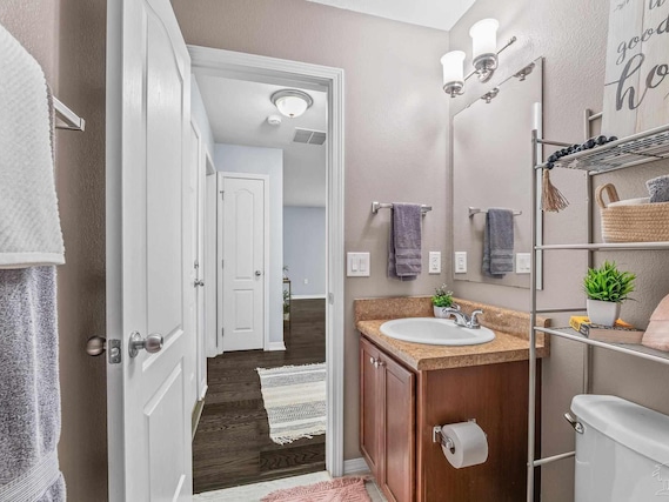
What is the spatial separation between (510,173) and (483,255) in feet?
1.40

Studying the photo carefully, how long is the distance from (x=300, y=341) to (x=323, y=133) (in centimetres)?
269

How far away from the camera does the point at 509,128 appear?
4.91 feet

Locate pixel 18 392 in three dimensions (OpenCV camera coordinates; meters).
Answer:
(-0.44, 0.20, 0.45)

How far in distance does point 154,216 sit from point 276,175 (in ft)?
10.2

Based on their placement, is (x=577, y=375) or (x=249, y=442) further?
(x=249, y=442)

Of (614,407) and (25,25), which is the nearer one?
(25,25)

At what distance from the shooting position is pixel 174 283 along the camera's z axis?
1230mm

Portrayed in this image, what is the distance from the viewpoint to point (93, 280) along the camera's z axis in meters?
0.95

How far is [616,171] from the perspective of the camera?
3.38 feet

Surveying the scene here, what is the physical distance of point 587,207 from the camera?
1.10 meters

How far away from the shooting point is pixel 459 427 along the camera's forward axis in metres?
1.09

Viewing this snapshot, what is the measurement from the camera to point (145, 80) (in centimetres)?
95

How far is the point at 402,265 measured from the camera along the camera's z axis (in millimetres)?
1764

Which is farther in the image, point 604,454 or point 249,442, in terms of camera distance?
point 249,442

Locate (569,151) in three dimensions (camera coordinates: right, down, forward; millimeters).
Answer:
(688, -292, 916)

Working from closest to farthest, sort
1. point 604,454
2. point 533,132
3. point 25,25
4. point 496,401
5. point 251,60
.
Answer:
point 25,25, point 604,454, point 533,132, point 496,401, point 251,60

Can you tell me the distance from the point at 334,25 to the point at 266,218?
2440 mm

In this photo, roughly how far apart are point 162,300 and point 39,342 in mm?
575

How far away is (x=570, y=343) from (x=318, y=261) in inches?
309

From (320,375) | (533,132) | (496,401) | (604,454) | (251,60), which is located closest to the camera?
(604,454)

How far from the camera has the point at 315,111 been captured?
293 centimetres

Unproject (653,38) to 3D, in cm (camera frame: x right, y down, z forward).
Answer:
(87, -58, 85)
